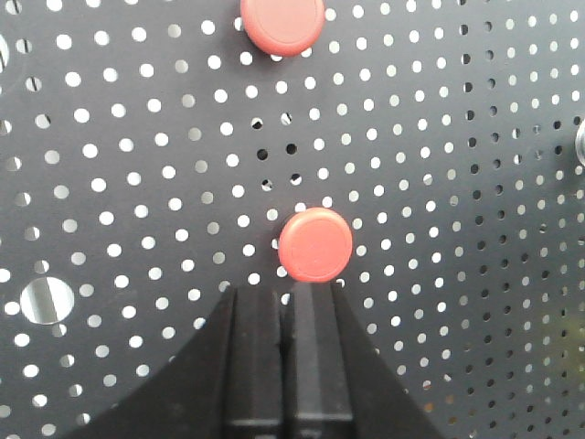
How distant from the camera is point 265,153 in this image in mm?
239

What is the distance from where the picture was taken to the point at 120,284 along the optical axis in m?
0.22

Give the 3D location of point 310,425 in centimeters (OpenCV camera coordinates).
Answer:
(0.4, 3.4, 7.0)

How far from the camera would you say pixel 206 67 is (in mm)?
220

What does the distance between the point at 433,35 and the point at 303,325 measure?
8.57 inches

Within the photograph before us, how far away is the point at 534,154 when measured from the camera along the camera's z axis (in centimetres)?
29.3

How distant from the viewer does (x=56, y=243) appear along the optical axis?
0.21 meters

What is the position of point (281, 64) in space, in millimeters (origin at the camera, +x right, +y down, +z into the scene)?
(0, -70, 232)

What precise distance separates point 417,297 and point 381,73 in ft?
0.45

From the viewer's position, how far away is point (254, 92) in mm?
230

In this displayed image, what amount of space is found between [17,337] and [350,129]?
19.4 cm

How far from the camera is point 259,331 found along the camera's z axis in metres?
0.09

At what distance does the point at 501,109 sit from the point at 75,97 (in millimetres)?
240

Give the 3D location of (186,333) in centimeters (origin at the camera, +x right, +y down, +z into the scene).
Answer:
(-5.0, 6.8, 23.4)

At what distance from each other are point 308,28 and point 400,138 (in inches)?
3.42

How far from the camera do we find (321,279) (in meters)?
0.23

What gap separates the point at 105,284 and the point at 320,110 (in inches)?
5.51

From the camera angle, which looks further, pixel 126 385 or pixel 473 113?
pixel 473 113

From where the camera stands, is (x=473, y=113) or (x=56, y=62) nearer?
(x=56, y=62)

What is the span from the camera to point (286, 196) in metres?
0.24

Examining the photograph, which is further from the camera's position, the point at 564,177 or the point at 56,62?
the point at 564,177

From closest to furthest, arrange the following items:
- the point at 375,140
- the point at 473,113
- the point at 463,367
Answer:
the point at 375,140, the point at 473,113, the point at 463,367

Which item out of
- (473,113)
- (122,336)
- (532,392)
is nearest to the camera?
(122,336)
